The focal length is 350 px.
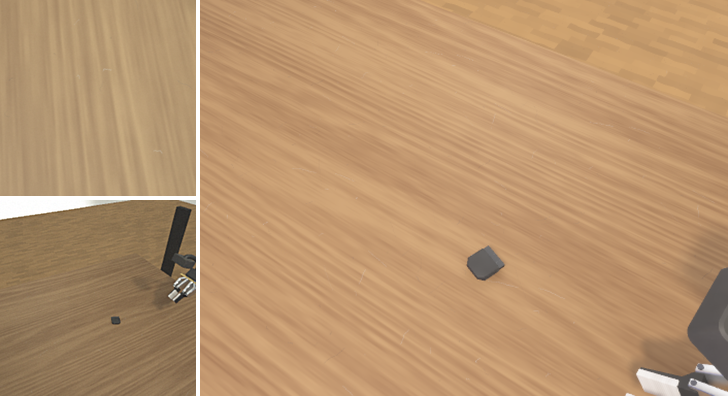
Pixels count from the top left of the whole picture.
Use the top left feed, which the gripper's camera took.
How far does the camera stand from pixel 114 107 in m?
0.25

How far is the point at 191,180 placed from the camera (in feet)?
0.71

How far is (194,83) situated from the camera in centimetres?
24.2

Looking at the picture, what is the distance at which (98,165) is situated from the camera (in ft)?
0.77

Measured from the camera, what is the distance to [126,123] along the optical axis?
242 millimetres

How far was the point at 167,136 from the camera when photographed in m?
0.23

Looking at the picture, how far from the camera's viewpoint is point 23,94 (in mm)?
270

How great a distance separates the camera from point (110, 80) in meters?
0.26
